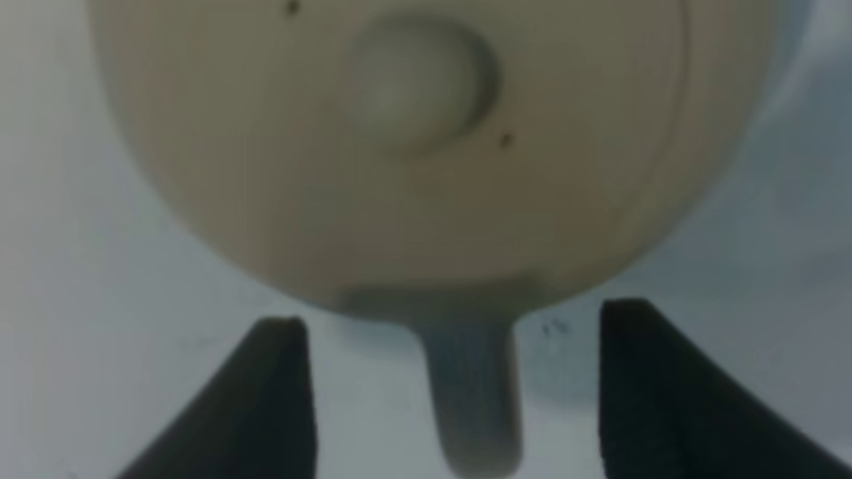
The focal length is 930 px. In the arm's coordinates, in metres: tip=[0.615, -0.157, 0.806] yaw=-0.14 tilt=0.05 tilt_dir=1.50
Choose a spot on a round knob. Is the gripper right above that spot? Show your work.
Round knob: at (421, 78)
Going straight down, the gripper lands at: (426, 176)
Gap right in the image ≈ -0.002 m
Gap up in the image ≈ 0.032 m
Image right, in the arm's axes = (cos(yaw), sin(yaw)) = (cos(-0.14), sin(-0.14)) = (0.990, -0.140)
Image up, in the arm's axes = (-sin(yaw), cos(yaw)) = (0.140, 0.990)
Move = gap right * image right + gap up * image up = -0.002 * (0.990, -0.140) + 0.032 * (0.140, 0.990) = (0.003, 0.032) m
Target = tip + move = (0.615, -0.157) + (0.003, 0.032) = (0.618, -0.125) m
Length of the move = sqrt(0.003^2 + 0.032^2) = 0.032 m
Lined up (within 0.02 m)? 0.032 >= 0.02, so no
